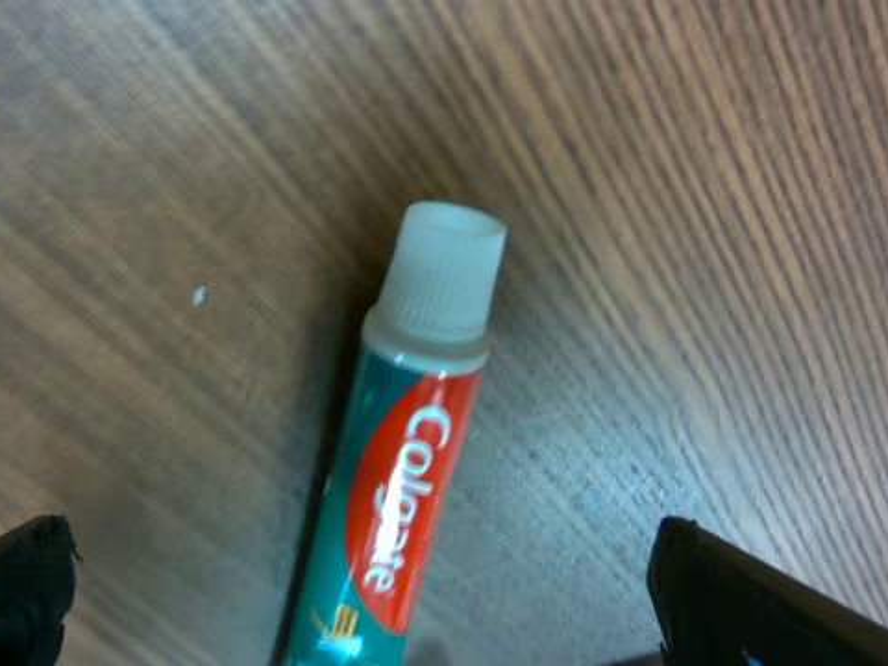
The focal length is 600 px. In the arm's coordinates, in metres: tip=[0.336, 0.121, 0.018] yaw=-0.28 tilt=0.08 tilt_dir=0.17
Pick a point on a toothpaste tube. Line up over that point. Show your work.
Toothpaste tube: pixel (406, 465)
Where the gripper would land: (354, 491)
Error right in the picture ≈ 0.009 m
Error up in the picture ≈ 0.007 m
Picture right, in the arm's axes = (cos(yaw), sin(yaw)) = (cos(-0.28), sin(-0.28)) = (0.961, -0.276)
Picture up, in the arm's axes = (-sin(yaw), cos(yaw)) = (0.276, 0.961)
Move = error right · picture right + error up · picture up = 0.009 · (0.961, -0.276) + 0.007 · (0.276, 0.961) = (0.011, 0.004) m
Target = tip + move = (0.336, 0.121) + (0.011, 0.004) = (0.347, 0.125) m
Distance to move = √(0.011² + 0.004²) = 0.012 m
Lined up before the move (within 0.02 m)? 0.012 < 0.02, so yes
